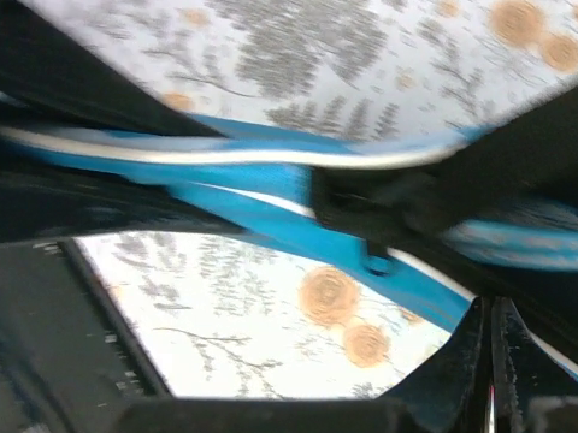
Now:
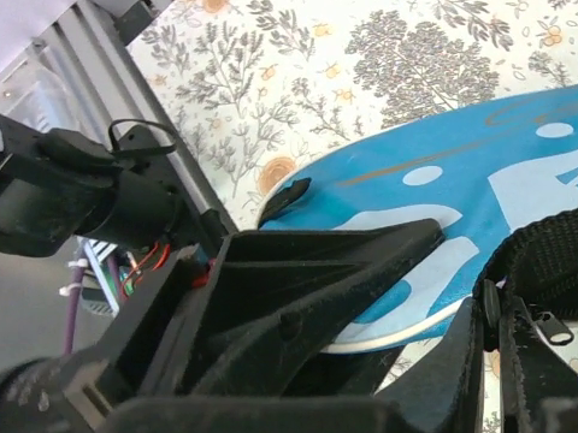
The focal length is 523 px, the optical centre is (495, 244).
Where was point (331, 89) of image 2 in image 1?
[176, 7]
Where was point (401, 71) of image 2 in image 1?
[269, 5]
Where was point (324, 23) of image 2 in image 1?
out of view
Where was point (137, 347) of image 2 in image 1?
moved
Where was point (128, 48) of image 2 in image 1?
out of view
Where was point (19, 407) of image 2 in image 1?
moved
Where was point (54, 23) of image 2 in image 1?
out of view
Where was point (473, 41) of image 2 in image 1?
out of view
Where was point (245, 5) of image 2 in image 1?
out of view
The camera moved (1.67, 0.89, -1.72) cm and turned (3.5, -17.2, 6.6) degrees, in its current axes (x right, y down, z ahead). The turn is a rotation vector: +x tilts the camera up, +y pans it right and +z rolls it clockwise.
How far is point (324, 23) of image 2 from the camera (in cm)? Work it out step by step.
Match in image 1: out of view, so can't triangulate
Estimated depth: about 47.2 cm
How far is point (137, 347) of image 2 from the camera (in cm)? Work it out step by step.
Match in image 1: it moved, so can't triangulate
Estimated depth: about 14.0 cm
